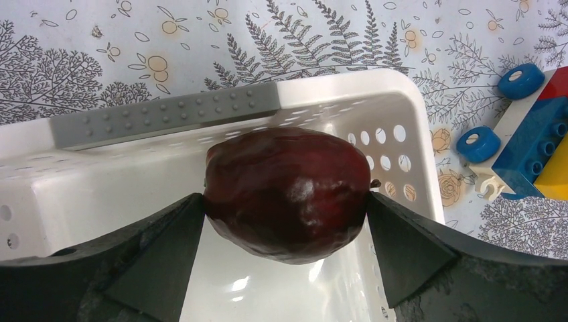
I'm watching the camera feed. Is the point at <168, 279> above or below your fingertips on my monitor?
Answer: Below.
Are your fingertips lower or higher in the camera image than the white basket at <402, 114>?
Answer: Lower.
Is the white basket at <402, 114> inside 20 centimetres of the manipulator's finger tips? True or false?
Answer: True.
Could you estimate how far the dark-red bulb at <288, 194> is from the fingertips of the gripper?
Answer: 28 millimetres.
